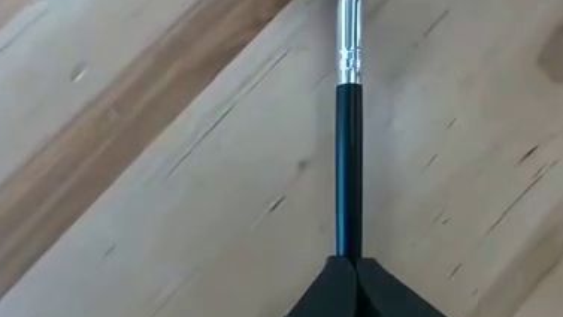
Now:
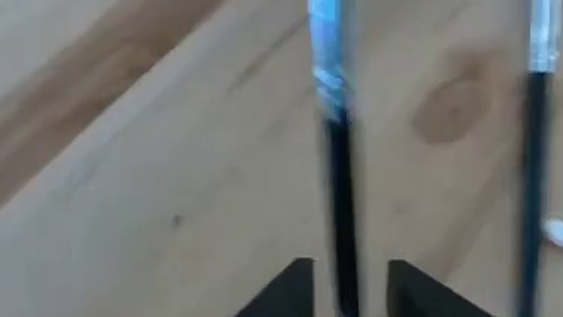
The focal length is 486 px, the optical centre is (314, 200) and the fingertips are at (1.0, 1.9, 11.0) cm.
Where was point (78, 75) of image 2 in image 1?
[207, 27]
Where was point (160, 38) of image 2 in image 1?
out of view
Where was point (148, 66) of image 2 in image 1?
[271, 16]
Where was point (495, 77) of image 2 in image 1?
out of view
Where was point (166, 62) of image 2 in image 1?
[287, 11]
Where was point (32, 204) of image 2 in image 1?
[167, 152]
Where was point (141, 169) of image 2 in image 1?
[266, 117]
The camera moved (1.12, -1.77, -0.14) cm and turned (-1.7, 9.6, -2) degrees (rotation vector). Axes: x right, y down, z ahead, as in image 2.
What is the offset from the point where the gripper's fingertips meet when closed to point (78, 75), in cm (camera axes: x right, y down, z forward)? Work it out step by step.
In image 1: (207, 27)
Lens distortion: small
Corrected for the turn = (207, 27) rotated by (1.7, -9.6, 2) degrees = (123, -4)
Parallax in y = -4 − 75 = -79 px
Pixels from centre = -4 − 200 = -204 px
Depth = (focal length × move down − pixels from centre × move ahead) ÷ parallax = (486 × (-1.77) − (-204) × (-0.14)) ÷ (-79) = (-860.22 − 28.56) ÷ (-79) = -888.78 ÷ (-79) = 11.3 cm
Right of the camera = (x − centre x) × depth ÷ focal length = (78 − 314) × 11.3 ÷ 486 = -5.5 cm
Down from the camera = (y − centre y) × depth ÷ focal length = (75 − 200) × 11.3 ÷ 486 = -2.9 cm
From the fingertips = (right, down, depth) − fingertips = (-5.5, -2.9, 11.3) − (1.0, 1.9, 11.0) = (-6.5, -4.8, 0.3) cm
Between the fingers? no
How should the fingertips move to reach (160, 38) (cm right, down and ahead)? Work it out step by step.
In image 1: out of view, so can't triangulate
Depth ≈ 11.8 cm
Right of the camera = (x − centre x) × depth ÷ focal length = (160 − 314) × 11.8 ÷ 486 = -3.7 cm
Down from the camera = (y − centre y) × depth ÷ focal length = (38 − 200) × 11.8 ÷ 486 = -3.9 cm
From the fingertips = (right, down, depth) − fingertips = (-3.7, -3.9, 11.8) − (1.0, 1.9, 11.0) = (-4.7, -5.8, 0.8) cm
Between the fingers? no
